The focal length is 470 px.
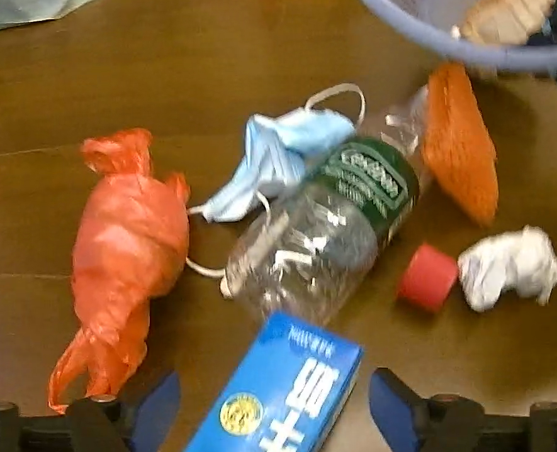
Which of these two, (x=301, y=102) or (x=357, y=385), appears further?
(x=301, y=102)

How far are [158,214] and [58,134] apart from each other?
0.702 ft

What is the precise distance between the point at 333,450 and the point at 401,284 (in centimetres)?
10.2

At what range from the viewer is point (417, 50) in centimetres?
46.0

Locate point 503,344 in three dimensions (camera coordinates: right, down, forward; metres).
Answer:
(0.132, 0.068, 0.245)

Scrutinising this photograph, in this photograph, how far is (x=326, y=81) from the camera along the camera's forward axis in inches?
16.72

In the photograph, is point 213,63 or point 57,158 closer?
point 57,158

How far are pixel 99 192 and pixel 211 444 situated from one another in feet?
0.53

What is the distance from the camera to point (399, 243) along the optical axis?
0.30 meters

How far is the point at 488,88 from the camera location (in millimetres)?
411

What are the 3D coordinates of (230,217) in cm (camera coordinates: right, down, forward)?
(-3.2, -0.6, 30.8)

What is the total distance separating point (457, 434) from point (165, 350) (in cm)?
20.9

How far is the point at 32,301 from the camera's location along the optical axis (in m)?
0.28

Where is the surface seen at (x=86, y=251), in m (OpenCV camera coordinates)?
(-0.105, 0.013, 0.241)

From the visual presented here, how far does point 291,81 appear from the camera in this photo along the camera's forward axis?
429 millimetres

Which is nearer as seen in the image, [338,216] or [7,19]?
[338,216]

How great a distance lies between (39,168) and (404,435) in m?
0.38

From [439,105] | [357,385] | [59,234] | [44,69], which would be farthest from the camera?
[44,69]

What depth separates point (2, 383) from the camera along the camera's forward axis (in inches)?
9.67

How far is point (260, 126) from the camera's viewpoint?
31.3 centimetres

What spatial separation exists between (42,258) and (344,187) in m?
0.22

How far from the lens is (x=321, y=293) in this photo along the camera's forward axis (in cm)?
23.6

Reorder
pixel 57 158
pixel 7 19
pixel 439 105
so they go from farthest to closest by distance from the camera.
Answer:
pixel 7 19 → pixel 57 158 → pixel 439 105
